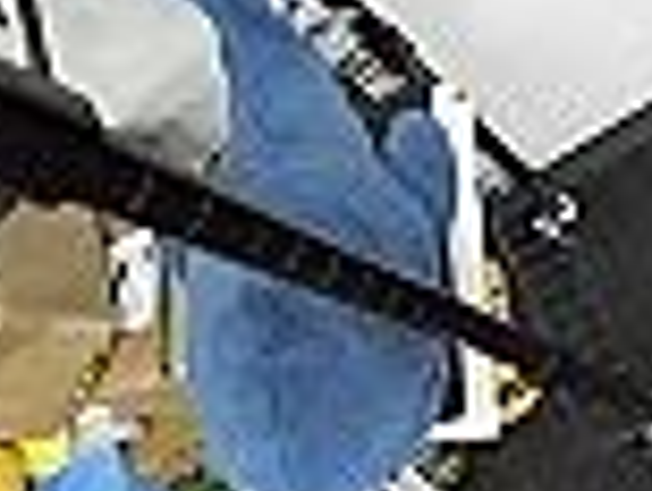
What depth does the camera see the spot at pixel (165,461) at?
649 millimetres
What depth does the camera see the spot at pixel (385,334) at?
400 millimetres
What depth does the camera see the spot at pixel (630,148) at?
1082 millimetres
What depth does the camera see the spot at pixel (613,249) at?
1066 millimetres
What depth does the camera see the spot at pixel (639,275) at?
1039 millimetres
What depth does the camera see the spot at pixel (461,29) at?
822 millimetres
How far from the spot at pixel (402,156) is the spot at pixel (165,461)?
347 millimetres
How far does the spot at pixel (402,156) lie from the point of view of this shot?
511 millimetres
